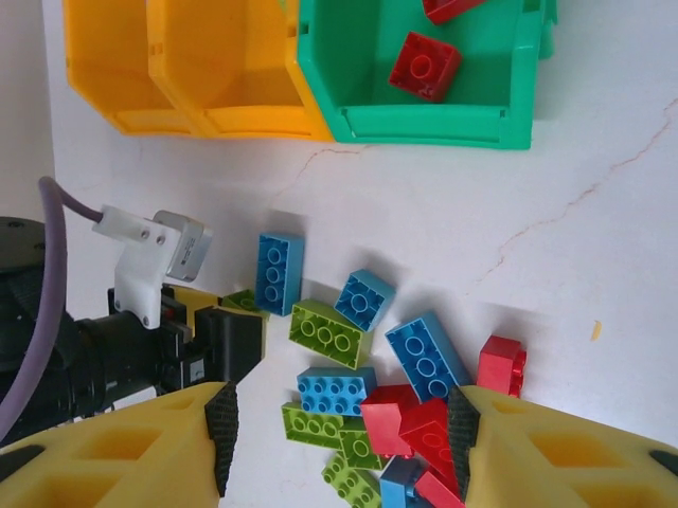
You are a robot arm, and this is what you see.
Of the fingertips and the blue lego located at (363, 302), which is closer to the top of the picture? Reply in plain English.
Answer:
The blue lego located at (363, 302) is nearer the top of the picture than the fingertips.
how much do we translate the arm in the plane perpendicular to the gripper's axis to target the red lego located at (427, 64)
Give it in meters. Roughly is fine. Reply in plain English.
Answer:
Go 0.05 m to the right and 0.06 m up.
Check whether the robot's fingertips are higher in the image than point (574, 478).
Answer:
Yes.
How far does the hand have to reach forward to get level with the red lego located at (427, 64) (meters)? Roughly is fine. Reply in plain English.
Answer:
0.20 m along the approach axis.
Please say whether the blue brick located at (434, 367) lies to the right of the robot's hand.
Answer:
Yes
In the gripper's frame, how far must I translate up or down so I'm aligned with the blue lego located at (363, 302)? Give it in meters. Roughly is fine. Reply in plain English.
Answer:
The up/down offset of the blue lego located at (363, 302) from the tool axis, in the gripper's own frame, is 0.10 m down.
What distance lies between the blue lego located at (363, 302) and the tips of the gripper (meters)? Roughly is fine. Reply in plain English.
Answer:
Around 0.21 m to the blue lego located at (363, 302).
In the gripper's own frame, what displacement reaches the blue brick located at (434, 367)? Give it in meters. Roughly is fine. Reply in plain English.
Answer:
The TCP reaches the blue brick located at (434, 367) after a tool-frame translation of 0.06 m to the right, 0.12 m down and 0.14 m forward.
